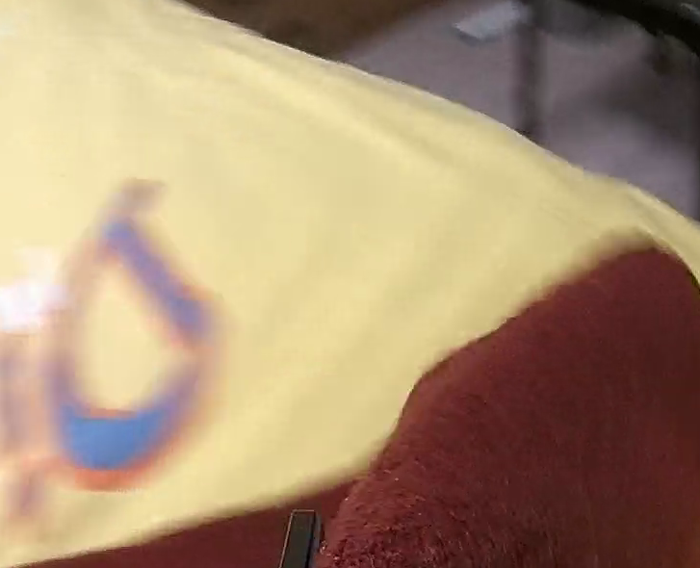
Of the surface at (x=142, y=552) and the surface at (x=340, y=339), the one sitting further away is the surface at (x=340, y=339).
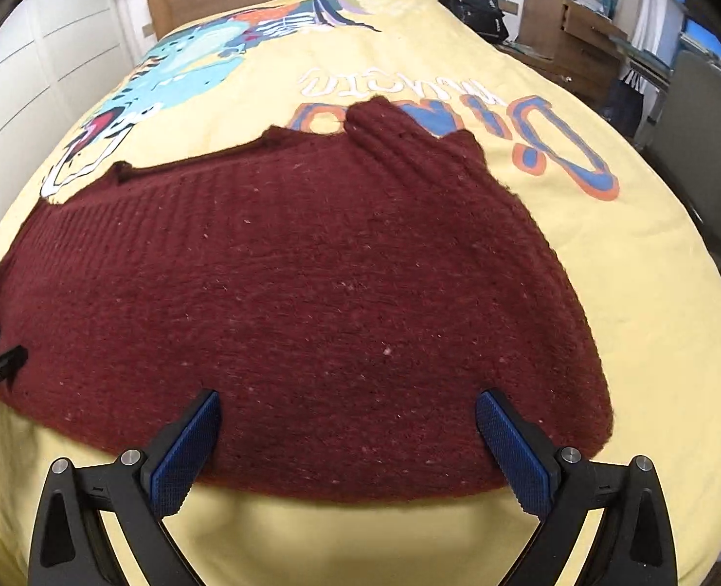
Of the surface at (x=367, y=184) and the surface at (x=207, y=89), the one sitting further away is the surface at (x=207, y=89).
